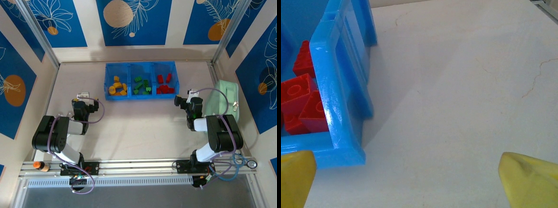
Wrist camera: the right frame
Q: The red legos at <294, 93> closer than 30 cm to the fingertips? Write 1 for yes and 0 for no.
A: 1
